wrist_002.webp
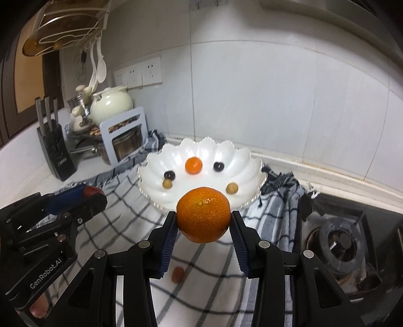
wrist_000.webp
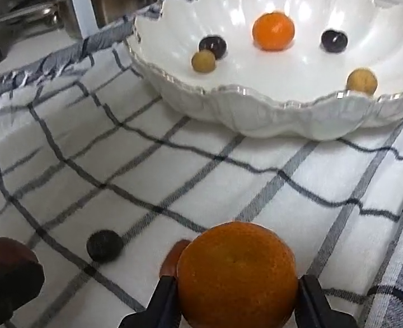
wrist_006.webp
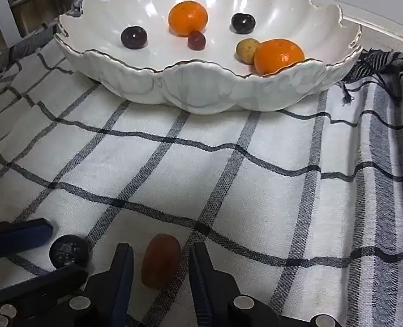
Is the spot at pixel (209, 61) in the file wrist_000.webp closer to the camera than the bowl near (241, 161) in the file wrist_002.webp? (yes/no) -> yes
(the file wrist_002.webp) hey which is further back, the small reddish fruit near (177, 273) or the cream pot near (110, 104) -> the cream pot
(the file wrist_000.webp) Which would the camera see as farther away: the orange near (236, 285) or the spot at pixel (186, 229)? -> the spot at pixel (186, 229)
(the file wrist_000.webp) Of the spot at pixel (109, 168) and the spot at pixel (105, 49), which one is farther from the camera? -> the spot at pixel (105, 49)
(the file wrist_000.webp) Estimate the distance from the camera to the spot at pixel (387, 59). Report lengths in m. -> approximately 0.300 m
